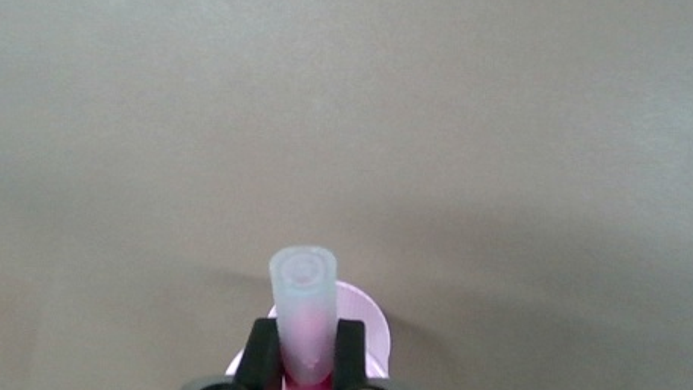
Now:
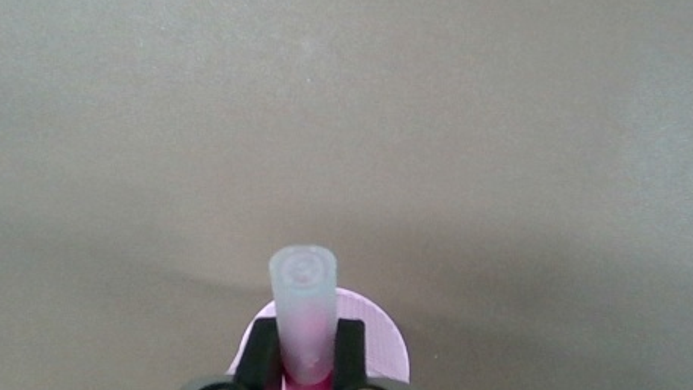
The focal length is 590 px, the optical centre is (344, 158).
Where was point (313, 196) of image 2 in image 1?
[322, 213]
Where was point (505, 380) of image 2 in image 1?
[465, 353]
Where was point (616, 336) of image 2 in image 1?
[549, 322]
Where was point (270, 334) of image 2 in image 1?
on the gripper
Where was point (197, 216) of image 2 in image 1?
[236, 227]
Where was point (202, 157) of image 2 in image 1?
[239, 183]
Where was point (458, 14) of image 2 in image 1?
[433, 78]
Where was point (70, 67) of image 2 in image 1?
[142, 114]
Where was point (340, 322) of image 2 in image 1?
on the gripper
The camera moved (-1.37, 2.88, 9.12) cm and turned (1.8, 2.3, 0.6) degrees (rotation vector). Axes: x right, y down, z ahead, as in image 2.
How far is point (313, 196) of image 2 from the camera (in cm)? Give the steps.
Match in image 1: (322, 213)
Lens distortion: small
Corrected for the turn = (322, 213) rotated by (-1.8, -2.3, -0.6) degrees = (299, 232)
Shift in y = 232 - 196 = 36 px
Pixels from centre = 232 - 158 = 74 px
Depth = (focal length · move down - pixels from centre · move ahead) / shift = (590 · 2.88 - 74 · 9.12) / 36 = (1699.2 - 674.88) / 36 = 1024.32 / 36 = 28.5 cm
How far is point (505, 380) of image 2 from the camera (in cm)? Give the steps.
Match in image 1: (465, 353)
Lens distortion: small
Corrected for the turn = (465, 353) rotated by (-1.8, -2.3, -0.6) degrees = (444, 371)
Shift in x = 444 - 505 = -61 px
Pixels from centre = 444 - 344 = 100 px
Depth = (focal length · move right - pixels from centre · move ahead) / shift = (590 · (-1.37) - 100 · 9.12) / (-61) = (-808.3 - 912) / (-61) = -1720.3 / (-61) = 28.2 cm
